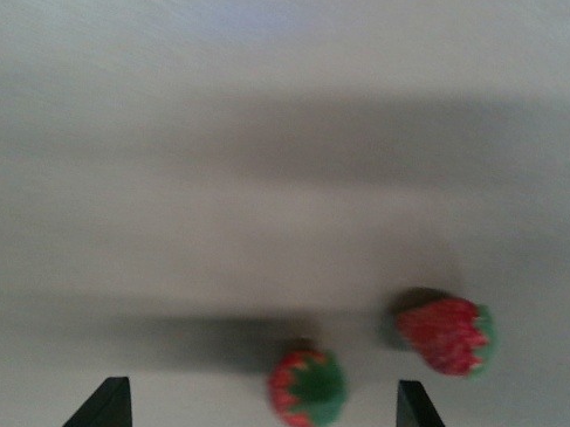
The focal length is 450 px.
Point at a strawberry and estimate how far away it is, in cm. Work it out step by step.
Position in the image: (450, 330)
Edges: (403, 336), (493, 336)
Span in the image = 493 - 403 = 90 px
Real span ≈ 3.4 cm
Depth = focal length · real span / span in the image = 450 · 3.4 / 90 = 17.0 cm
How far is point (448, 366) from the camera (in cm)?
16.7
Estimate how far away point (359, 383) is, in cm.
20.2
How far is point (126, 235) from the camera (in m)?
0.174
